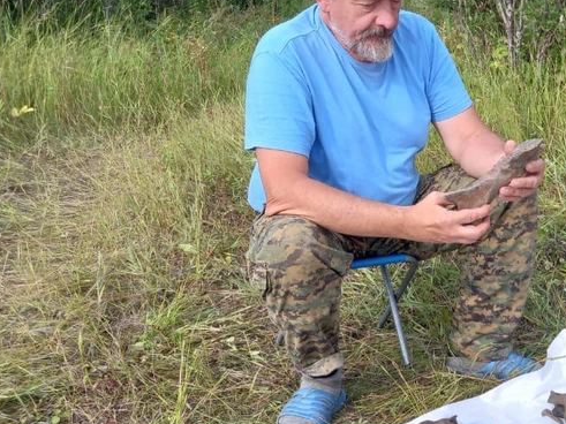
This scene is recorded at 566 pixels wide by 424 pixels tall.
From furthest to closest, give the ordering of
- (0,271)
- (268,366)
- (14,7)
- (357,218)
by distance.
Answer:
(14,7), (0,271), (268,366), (357,218)

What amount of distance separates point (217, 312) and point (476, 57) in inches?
107

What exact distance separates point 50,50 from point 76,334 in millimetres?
3419

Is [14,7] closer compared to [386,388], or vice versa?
[386,388]

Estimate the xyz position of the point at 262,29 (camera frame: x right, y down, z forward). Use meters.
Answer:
(-0.18, -1.72, 7.67)

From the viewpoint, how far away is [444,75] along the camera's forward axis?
2.81 metres

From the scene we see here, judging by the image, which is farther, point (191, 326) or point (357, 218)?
point (191, 326)

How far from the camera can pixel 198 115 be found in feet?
18.5

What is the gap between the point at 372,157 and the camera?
2.65 m

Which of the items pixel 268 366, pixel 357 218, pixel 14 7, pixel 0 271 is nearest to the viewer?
pixel 357 218

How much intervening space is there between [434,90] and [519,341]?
1000 millimetres

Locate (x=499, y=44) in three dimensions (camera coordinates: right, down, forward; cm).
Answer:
(136, -106, 491)

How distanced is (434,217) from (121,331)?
4.73 ft

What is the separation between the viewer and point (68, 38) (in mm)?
6518

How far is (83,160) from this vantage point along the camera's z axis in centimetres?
506

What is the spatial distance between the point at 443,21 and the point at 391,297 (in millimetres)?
3698

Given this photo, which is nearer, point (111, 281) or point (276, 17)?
point (111, 281)

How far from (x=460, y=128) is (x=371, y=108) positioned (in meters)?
0.37

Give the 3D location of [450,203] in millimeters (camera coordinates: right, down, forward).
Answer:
(496, -27, 2318)

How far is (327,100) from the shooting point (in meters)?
2.59

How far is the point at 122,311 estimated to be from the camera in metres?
3.29

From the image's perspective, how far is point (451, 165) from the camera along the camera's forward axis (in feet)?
9.42

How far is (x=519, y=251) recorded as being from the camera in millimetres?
2584
